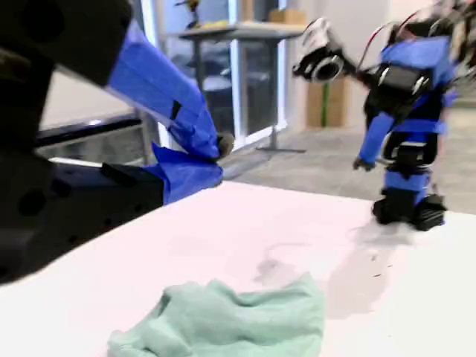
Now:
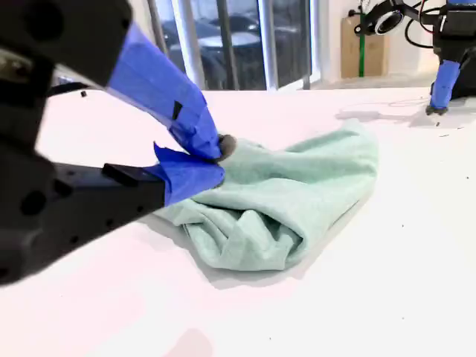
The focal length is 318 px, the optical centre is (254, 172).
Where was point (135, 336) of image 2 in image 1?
out of view
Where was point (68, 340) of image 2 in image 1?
out of view
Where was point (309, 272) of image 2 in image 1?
out of view
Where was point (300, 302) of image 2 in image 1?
out of view
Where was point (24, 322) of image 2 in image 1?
out of view
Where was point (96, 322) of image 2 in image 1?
out of view
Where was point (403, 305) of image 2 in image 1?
out of view
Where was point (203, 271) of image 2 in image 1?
out of view
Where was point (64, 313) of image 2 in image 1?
out of view
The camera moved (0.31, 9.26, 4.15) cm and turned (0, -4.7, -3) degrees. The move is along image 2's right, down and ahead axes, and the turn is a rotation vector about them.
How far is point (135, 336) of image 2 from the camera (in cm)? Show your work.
In image 1: out of view, so can't triangulate
Estimated depth ≈ 13.2 cm
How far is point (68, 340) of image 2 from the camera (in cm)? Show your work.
In image 1: out of view, so can't triangulate
Estimated depth ≈ 13.4 cm
